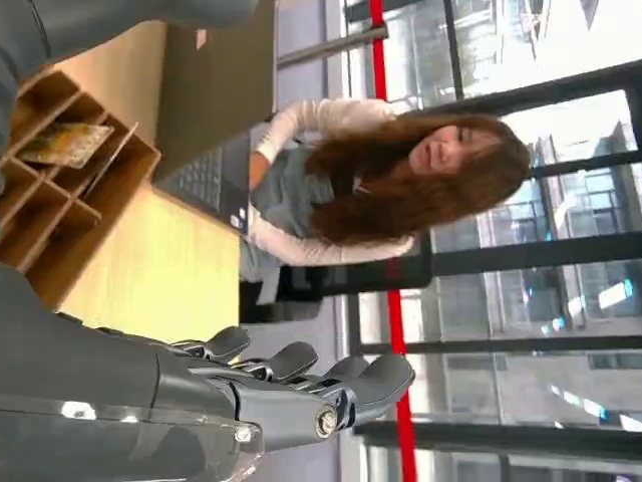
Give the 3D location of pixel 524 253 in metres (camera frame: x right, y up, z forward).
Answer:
(1.479, -0.092, 3.284)

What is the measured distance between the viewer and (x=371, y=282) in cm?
124.7

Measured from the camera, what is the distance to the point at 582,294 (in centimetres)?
309.3

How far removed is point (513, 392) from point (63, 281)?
339.8cm

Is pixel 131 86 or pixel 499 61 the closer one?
pixel 131 86

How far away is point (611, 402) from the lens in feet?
9.53

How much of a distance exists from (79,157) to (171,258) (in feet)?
0.97

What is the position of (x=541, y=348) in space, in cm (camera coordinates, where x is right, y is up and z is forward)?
(152.8, -75.2, 312.4)

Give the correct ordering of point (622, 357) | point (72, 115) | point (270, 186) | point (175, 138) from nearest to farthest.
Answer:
1. point (72, 115)
2. point (175, 138)
3. point (270, 186)
4. point (622, 357)

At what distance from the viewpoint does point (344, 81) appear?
13.128 feet

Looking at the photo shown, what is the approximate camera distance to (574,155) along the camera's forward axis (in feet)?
10.72

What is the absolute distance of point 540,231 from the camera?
3268 mm

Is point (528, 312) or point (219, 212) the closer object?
point (219, 212)

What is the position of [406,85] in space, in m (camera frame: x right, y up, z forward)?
(0.758, 1.387, 3.948)

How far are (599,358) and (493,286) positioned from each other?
79.0 centimetres

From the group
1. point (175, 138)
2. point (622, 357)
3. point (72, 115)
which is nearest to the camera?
point (72, 115)

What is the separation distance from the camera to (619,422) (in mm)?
2861

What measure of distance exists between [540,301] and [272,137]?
9.106ft

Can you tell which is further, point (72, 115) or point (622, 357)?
point (622, 357)

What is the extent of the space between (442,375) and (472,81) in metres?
2.41

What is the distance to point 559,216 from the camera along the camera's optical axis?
127.56 inches

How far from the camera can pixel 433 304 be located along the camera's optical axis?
3482 mm

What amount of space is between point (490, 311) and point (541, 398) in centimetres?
65.6
